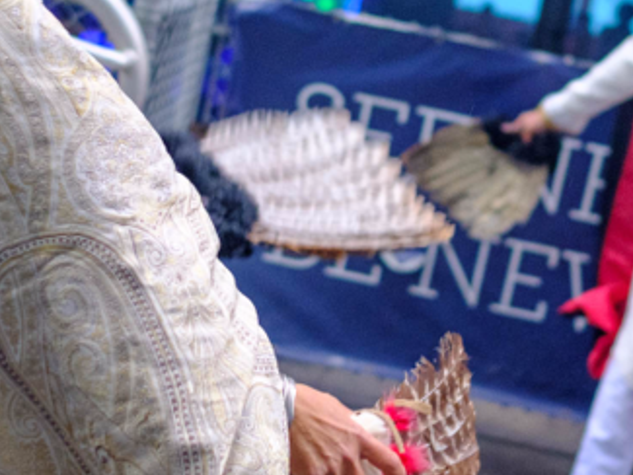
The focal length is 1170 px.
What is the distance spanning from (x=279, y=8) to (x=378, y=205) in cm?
284

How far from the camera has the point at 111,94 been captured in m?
1.08

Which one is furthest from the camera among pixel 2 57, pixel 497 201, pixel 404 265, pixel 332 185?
pixel 404 265

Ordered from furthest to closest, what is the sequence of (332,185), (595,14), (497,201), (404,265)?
(595,14) → (404,265) → (497,201) → (332,185)

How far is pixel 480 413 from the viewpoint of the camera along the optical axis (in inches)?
192

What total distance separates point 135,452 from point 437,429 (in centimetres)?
49

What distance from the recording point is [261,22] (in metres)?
4.59

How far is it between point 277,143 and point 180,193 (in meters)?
1.08

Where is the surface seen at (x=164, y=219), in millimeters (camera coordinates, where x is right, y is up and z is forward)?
(-140, 18, 1088)

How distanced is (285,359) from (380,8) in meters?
2.30

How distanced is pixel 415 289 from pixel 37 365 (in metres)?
3.56

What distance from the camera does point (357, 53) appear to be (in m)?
4.56

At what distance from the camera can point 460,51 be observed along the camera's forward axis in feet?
14.9

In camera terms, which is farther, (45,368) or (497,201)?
(497,201)

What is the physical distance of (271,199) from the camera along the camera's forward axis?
2.00 metres

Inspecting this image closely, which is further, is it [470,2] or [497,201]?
[470,2]

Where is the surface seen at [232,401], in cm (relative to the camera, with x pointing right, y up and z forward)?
(-8, -15, 111)

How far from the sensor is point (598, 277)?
4.11 meters

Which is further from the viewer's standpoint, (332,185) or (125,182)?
(332,185)

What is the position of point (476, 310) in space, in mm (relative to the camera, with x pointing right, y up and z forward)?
(617, -280, 4557)

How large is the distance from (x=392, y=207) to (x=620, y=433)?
209cm

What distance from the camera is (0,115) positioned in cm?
102

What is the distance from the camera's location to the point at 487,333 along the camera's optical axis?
180 inches
